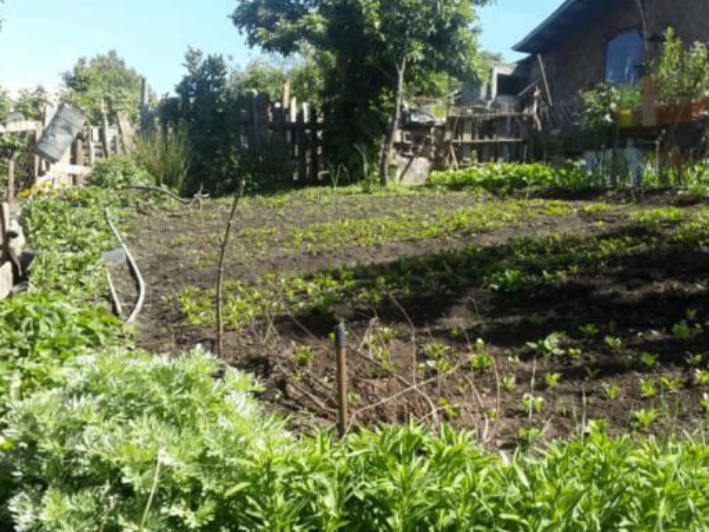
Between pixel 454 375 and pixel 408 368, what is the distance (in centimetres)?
24

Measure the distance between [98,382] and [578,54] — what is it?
62.2 feet

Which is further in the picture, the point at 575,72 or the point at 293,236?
the point at 575,72

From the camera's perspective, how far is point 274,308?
15.7 feet

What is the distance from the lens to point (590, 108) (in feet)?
45.9

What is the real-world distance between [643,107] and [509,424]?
10.2 meters

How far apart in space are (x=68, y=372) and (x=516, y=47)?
20.0 m

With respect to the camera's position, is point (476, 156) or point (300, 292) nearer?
point (300, 292)

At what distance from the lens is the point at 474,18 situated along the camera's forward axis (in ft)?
46.6

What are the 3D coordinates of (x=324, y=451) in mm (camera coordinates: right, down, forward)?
(-81, 503, 1908)

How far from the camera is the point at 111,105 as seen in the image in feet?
89.0

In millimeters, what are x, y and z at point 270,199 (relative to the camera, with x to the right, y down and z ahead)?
(-1421, -1129, 12147)

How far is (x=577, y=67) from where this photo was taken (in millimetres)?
18908

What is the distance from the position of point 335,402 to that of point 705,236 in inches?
147

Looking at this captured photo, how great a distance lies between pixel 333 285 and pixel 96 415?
324cm

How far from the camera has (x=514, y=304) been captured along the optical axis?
14.5ft

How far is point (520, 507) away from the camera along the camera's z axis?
1.61 m

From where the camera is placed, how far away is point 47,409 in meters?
2.05

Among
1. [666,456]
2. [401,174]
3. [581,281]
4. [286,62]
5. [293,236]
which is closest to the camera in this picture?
[666,456]

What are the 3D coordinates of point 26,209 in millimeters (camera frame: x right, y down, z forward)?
(-3748, -648, 8430)

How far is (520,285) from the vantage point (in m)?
4.69

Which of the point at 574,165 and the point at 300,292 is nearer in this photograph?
the point at 300,292

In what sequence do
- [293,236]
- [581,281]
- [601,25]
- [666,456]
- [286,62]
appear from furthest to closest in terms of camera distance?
[286,62]
[601,25]
[293,236]
[581,281]
[666,456]
